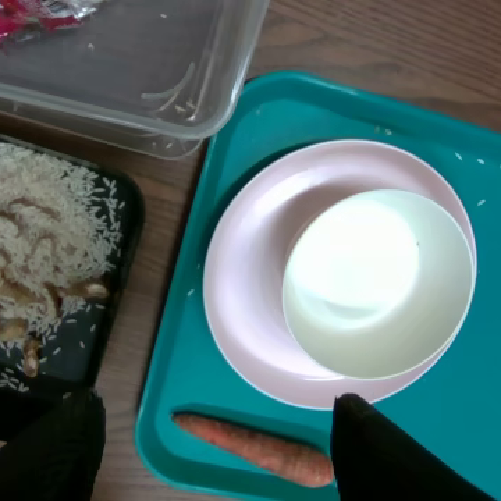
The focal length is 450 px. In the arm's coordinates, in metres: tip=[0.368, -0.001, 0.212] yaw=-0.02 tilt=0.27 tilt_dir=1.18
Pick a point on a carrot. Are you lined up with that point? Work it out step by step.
Carrot: pixel (288, 458)
Going straight down, the gripper lands at: (186, 240)
Offset right in the picture ≈ 0.073 m
Offset up in the picture ≈ -0.159 m
Picture right, in the arm's axes = (cos(yaw), sin(yaw)) = (cos(-0.02), sin(-0.02)) = (1.000, -0.020)
Picture up, in the arm's axes = (-sin(yaw), cos(yaw)) = (0.020, 1.000)
Move = offset right × picture right + offset up × picture up = 0.073 × (1.000, -0.020) + (-0.159) × (0.020, 1.000) = (0.070, -0.160) m
New position = tip + move = (0.368, -0.001) + (0.070, -0.160) = (0.438, -0.161) m
Distance to move = √(0.070² + (-0.160)²) = 0.175 m
Lined up (within 0.02 m)? 0.175 ≥ 0.02, so no
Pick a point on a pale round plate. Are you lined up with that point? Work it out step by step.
Pale round plate: pixel (334, 169)
Going straight down, the gripper lands at: (186, 240)
Offset right in the picture ≈ 0.096 m
Offset up in the picture ≈ 0.047 m
Picture right, in the arm's axes = (cos(yaw), sin(yaw)) = (cos(-0.02), sin(-0.02)) = (1.000, -0.020)
Picture up, in the arm's axes = (-sin(yaw), cos(yaw)) = (0.020, 1.000)
Move = offset right × picture right + offset up × picture up = 0.096 × (1.000, -0.020) + 0.047 × (0.020, 1.000) = (0.097, 0.045) m
New position = tip + move = (0.368, -0.001) + (0.097, 0.045) = (0.465, 0.044) m
Distance to move = √(0.097² + 0.045²) = 0.107 m
Lined up (within 0.02 m)? 0.107 ≥ 0.02, so no
